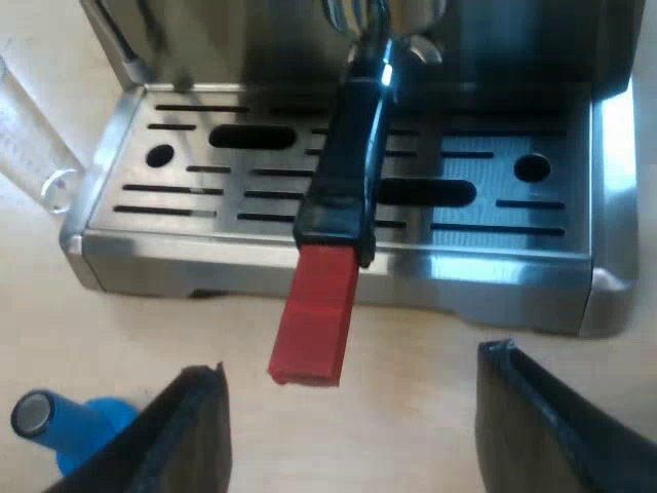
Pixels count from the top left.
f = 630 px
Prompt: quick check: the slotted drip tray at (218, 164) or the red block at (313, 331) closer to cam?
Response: The red block

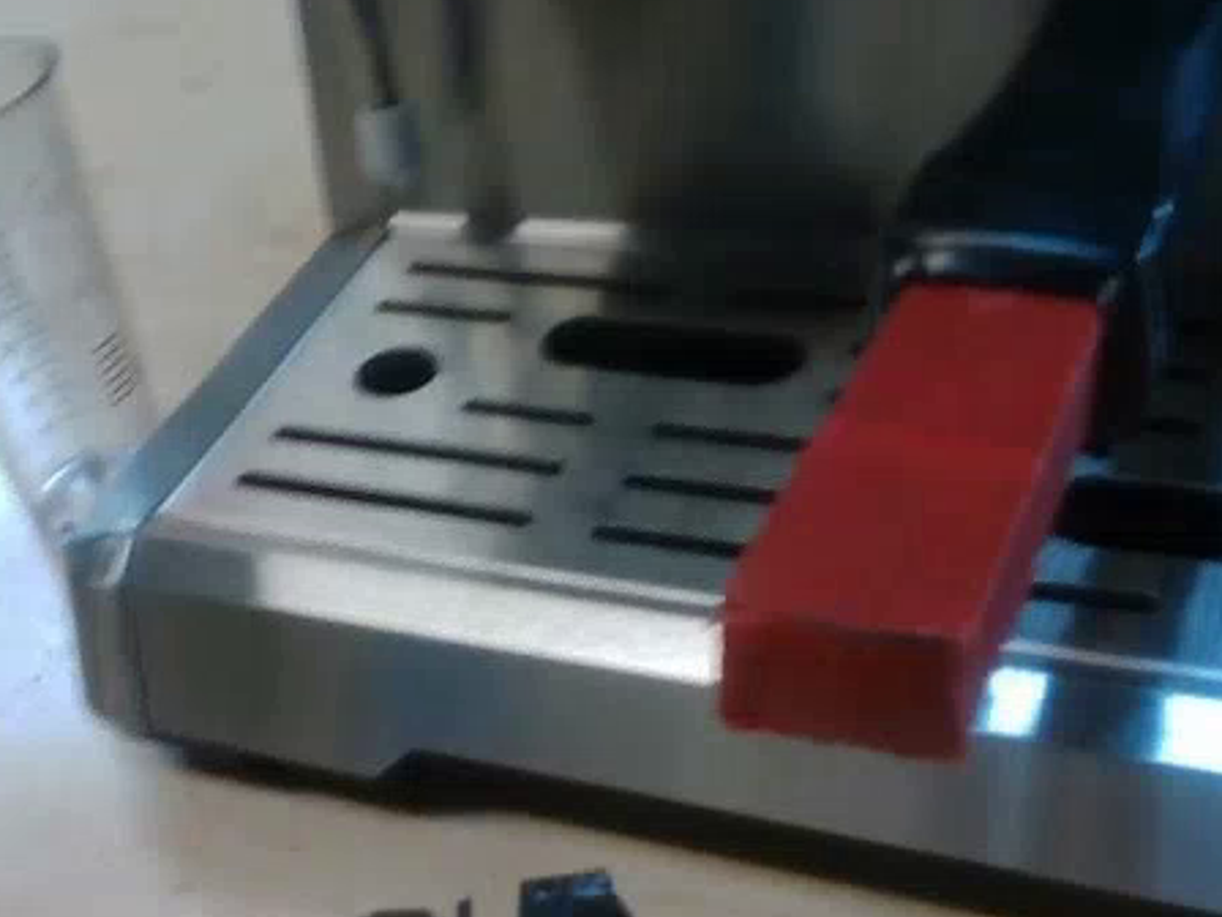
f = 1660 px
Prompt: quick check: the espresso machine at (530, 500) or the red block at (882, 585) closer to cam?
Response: The red block

